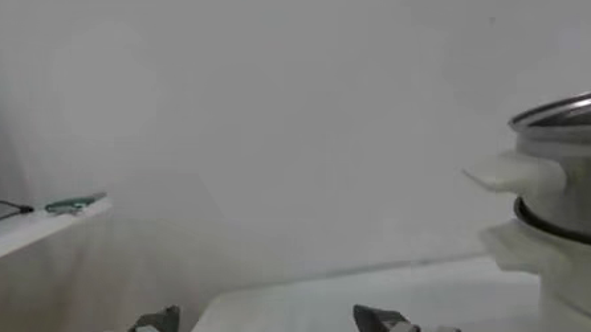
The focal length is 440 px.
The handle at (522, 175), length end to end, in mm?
63 mm

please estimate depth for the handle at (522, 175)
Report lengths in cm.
28.5 cm

